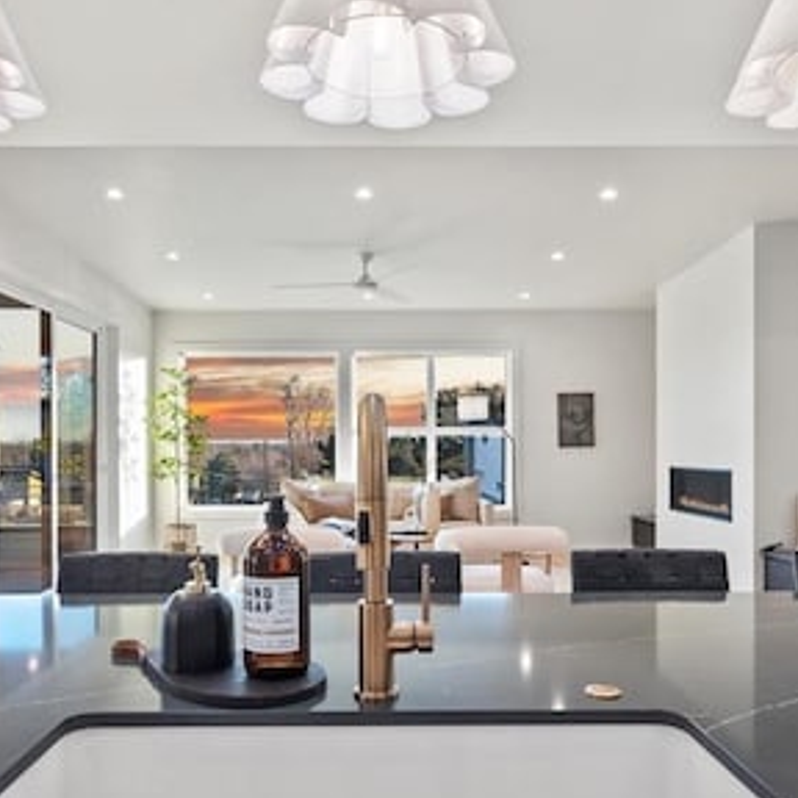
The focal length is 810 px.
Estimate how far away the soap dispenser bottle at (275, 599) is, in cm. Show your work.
Edges: (276, 496), (275, 679)
Real size ≈ 24.5 cm
Apparent size = √((276 - 275)² + (679 - 496)²) = 183 px
Distance from the camera = focal length · real size / apparent size = 810 · 24.5 / 183 = 108.4 cm
